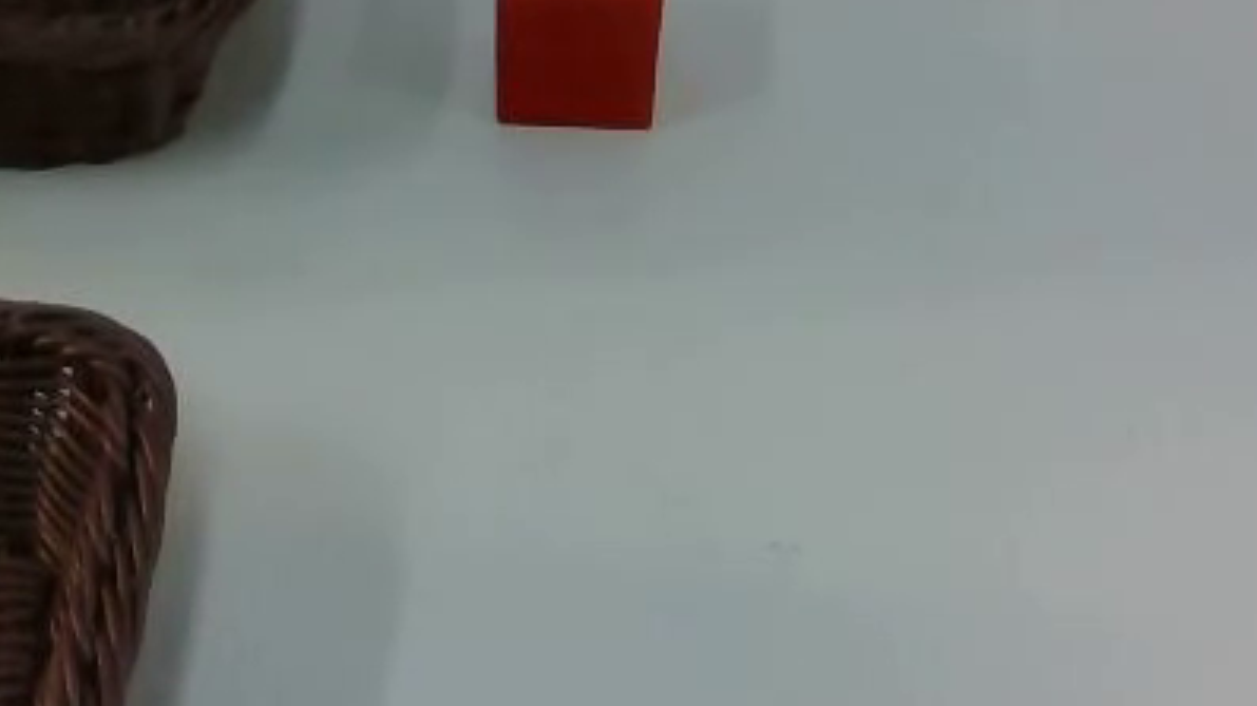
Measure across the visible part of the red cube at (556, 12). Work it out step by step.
True size ≈ 4.7 cm
Edges: (497, 10), (658, 17)
Apparent size = √((658 - 497)² + (17 - 10)²) = 161 px
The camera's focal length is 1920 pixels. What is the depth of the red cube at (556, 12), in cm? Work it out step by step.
Distance = focal length · true size / apparent size = 1920 · 4.7 / 161 = 56.0 cm
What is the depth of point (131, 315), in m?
0.55
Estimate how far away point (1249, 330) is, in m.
0.53
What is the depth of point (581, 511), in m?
0.50
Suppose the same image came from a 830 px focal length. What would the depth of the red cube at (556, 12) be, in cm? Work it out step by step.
Distance = focal length · true size / apparent size = 830 · 4.7 / 161 = 24.2 cm
